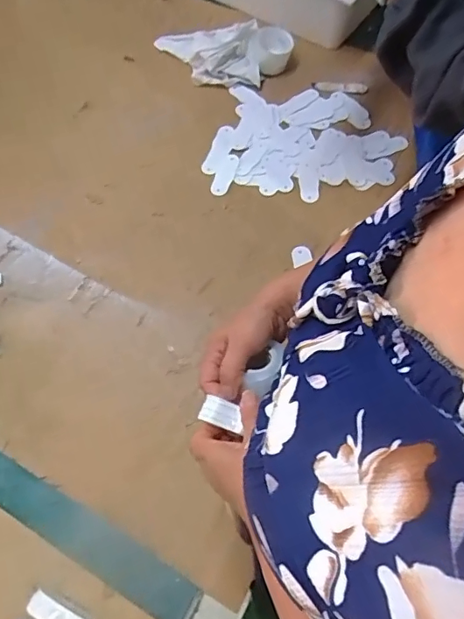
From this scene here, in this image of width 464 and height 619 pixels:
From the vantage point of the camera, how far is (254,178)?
2.536ft

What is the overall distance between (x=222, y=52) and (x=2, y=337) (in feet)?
1.935

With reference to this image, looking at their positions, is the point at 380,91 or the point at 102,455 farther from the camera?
the point at 380,91

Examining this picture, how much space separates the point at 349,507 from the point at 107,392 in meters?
0.488

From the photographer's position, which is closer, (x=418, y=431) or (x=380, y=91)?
(x=418, y=431)

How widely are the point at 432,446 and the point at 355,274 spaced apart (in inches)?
4.18

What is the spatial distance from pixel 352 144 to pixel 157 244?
1.154ft

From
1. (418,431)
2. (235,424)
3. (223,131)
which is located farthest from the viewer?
(223,131)

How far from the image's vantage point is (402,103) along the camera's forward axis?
817mm

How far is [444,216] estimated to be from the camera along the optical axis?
24.1cm

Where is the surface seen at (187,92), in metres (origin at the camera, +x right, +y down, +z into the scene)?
(-0.078, -0.384, 0.851)

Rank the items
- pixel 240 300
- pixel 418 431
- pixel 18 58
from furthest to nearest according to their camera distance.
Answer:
pixel 18 58, pixel 240 300, pixel 418 431

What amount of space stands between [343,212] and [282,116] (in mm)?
210

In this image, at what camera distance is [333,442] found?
0.778 feet

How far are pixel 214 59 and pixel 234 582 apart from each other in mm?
772

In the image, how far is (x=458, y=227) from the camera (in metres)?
0.225

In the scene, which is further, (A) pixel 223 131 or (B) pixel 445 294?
(A) pixel 223 131

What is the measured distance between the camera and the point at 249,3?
35.76 inches

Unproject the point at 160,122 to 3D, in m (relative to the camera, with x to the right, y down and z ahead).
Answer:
(-0.121, -0.318, 0.818)

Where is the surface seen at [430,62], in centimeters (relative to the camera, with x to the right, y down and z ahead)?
(19.6, -24.5, 48.9)

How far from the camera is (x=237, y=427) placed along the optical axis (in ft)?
1.507

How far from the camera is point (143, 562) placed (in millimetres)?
583

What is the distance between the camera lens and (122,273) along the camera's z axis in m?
0.716
